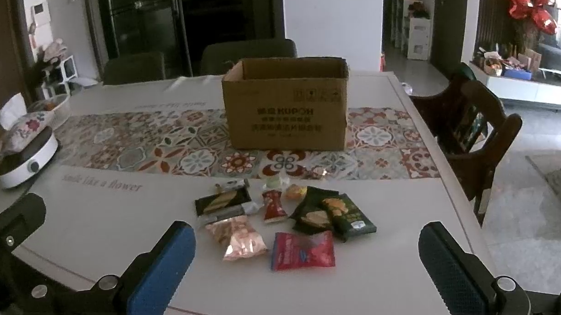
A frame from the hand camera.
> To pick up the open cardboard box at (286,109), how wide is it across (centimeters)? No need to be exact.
roughly 23 cm
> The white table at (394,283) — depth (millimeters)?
roughly 306 mm
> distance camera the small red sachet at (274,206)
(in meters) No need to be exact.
roughly 0.41 m
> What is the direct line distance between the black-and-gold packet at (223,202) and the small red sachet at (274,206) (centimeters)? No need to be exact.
roughly 8 cm
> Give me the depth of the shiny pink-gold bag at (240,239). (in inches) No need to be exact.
roughly 13 in
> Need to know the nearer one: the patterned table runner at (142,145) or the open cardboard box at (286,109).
the open cardboard box
